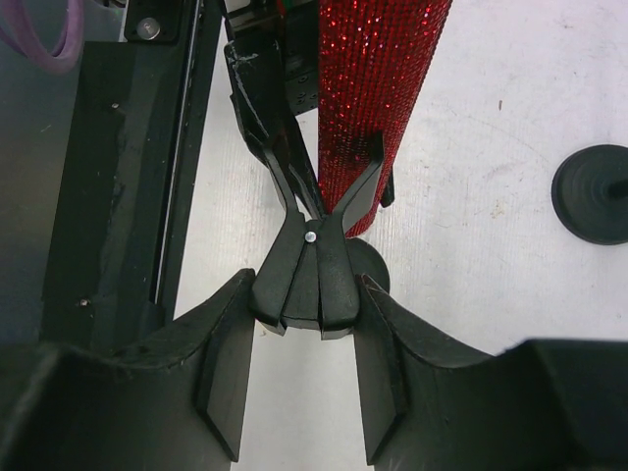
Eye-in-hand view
What's the depth to the spot at (134, 88)? Reply in plain English.
Answer: The distance between the lens and the spot at (134, 88) is 48.0 centimetres.
From the camera's point of view, is the spot at (395, 323) or the spot at (81, 191) farther away? Reply in plain English.
Answer: Comparing how far the spot at (81, 191) and the spot at (395, 323) are from the camera, the farther is the spot at (81, 191).
What depth does the camera see the spot at (129, 96) at? Reply in plain English.
Answer: By my estimate, the spot at (129, 96) is 47.9 centimetres from the camera.
Does the spot at (137, 135) appear closer to the camera than the spot at (584, 183) in this picture?
Answer: No.
